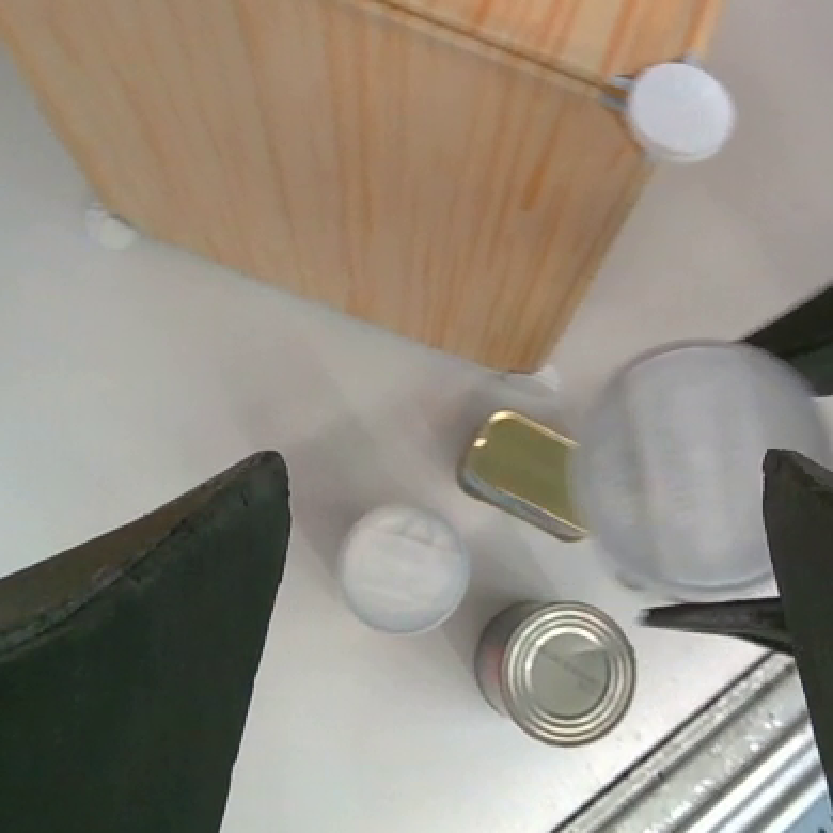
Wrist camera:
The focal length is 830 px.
Could a parallel gripper set to 11 centimetres close around the white lid at pixel 404,558?
yes
Tell me which of the white lid at pixel 404,558 and the translucent lid at pixel 680,434 sits nearer to the lens.
the translucent lid
Using depth, how far is the translucent lid at pixel 680,434 from the white lid at pixel 404,558?
24.8 centimetres
